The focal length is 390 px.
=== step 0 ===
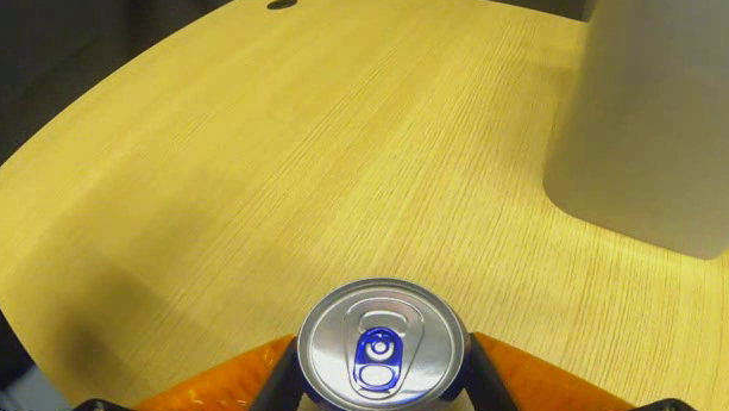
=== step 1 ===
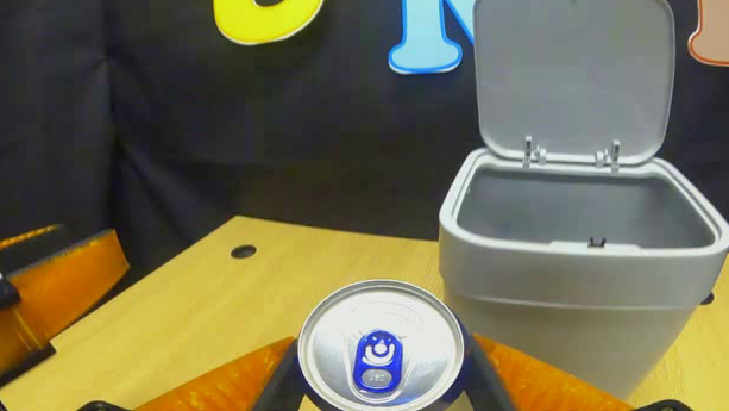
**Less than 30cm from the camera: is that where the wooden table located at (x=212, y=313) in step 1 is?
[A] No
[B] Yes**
[A]

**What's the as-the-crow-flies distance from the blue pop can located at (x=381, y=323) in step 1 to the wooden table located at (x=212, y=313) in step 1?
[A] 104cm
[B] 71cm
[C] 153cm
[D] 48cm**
[D]

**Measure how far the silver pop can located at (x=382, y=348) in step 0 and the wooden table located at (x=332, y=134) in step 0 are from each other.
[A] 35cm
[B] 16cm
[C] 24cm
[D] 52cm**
[C]

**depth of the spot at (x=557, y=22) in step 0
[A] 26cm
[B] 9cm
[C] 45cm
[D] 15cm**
[C]

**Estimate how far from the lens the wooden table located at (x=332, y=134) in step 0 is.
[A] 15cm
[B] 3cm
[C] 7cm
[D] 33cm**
[D]

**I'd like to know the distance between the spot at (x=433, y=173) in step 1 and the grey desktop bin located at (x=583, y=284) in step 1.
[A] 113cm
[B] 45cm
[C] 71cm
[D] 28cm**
[B]

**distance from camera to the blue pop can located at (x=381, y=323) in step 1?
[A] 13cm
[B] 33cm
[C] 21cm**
[A]

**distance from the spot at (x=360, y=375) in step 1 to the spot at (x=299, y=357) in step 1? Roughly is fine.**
2cm

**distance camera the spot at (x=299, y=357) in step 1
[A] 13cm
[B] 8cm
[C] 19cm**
[A]

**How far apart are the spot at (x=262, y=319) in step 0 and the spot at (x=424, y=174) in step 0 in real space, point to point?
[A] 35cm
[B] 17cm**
[B]

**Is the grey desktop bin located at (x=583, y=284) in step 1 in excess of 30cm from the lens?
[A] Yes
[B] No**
[B]

